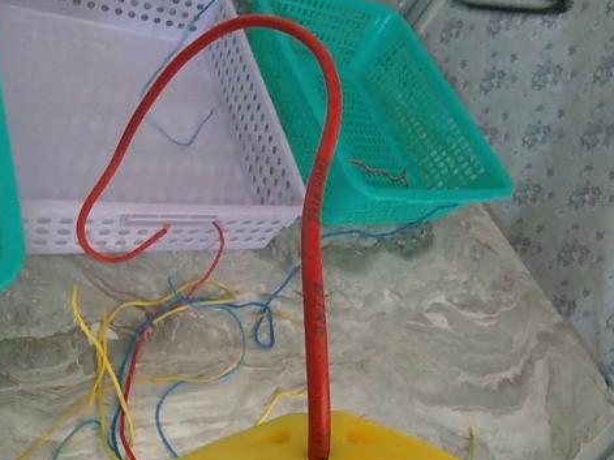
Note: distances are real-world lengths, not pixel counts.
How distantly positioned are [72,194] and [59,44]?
0.197 meters

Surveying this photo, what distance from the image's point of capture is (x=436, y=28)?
882 millimetres

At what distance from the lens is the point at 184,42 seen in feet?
2.114

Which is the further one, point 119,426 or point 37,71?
point 37,71

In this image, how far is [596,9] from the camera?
2.264ft

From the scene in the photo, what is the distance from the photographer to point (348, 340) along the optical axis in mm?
503

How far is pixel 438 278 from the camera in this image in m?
0.623

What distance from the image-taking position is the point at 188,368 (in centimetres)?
40.9

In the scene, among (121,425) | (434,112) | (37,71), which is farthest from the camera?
(434,112)

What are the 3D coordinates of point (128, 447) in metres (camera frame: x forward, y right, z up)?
(0.349, -0.124, -0.152)

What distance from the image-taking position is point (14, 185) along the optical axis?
313 mm

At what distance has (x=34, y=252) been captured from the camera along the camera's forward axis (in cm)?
39.8

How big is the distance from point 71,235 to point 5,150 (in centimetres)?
8.4

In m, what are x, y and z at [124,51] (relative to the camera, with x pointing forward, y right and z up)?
(0.583, -0.206, 0.201)

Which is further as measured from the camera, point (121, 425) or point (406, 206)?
point (406, 206)

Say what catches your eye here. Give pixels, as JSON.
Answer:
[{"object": "red cable", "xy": [313, 239]}]

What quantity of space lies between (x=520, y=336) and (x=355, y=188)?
1.061 ft

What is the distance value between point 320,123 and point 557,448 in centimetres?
43.8
